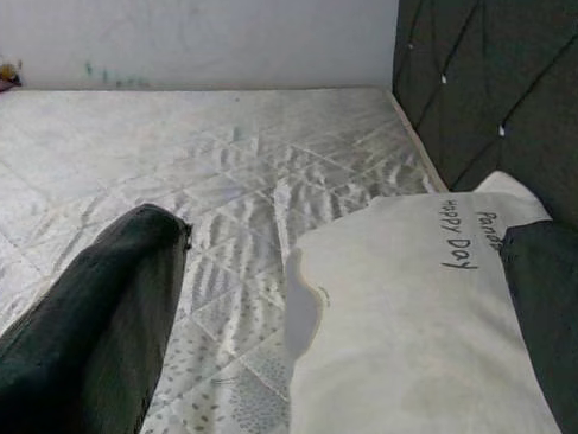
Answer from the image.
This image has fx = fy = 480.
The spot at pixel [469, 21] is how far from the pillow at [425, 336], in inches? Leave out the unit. 23.4
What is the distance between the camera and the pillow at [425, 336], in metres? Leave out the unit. 0.392
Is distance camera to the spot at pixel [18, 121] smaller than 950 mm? nope
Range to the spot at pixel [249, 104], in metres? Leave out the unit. 1.263
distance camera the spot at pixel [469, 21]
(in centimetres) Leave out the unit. 77.3
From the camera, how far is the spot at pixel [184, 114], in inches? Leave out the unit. 48.0
